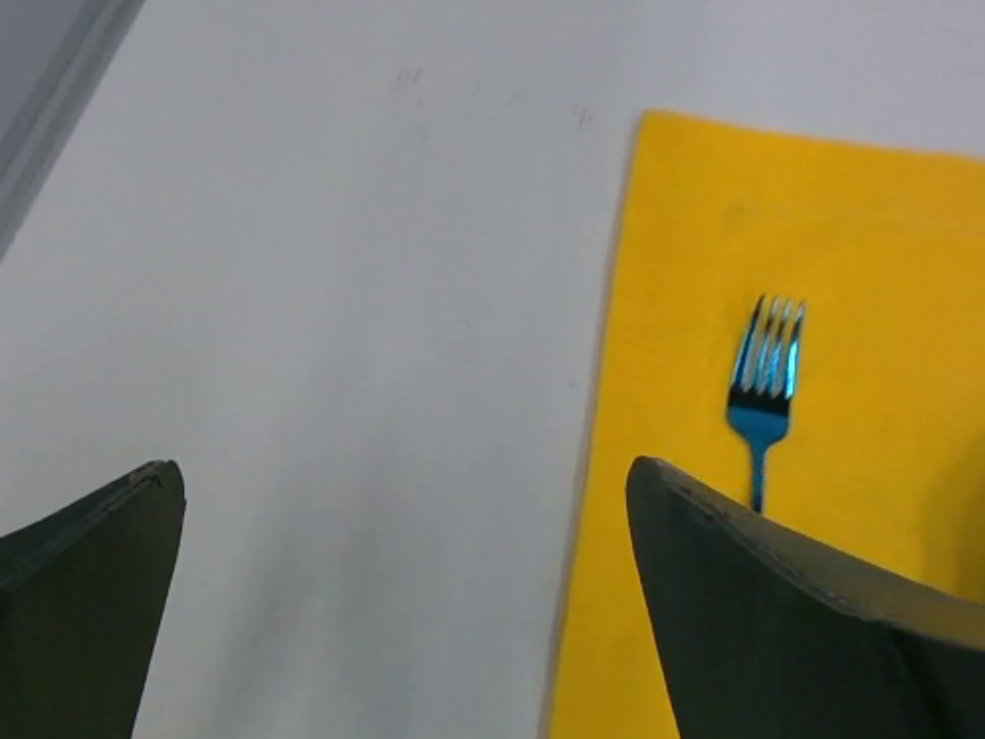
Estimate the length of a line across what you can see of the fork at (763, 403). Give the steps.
Real size ≈ 2.4 cm
Edges: (728, 397), (790, 408)
Size in pixels = √((790 − 728)² + (408 − 397)²) = 63 px
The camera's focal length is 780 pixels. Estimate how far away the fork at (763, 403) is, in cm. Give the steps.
Distance from the camera = focal length × real size / size in pixels = 780 × 2.4 / 63 = 29.7 cm
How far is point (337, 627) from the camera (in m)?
0.281
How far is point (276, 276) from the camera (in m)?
0.353
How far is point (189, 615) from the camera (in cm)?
28.6
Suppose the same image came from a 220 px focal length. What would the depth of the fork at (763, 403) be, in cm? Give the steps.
Distance from the camera = focal length × real size / size in pixels = 220 × 2.4 / 63 = 8.4 cm
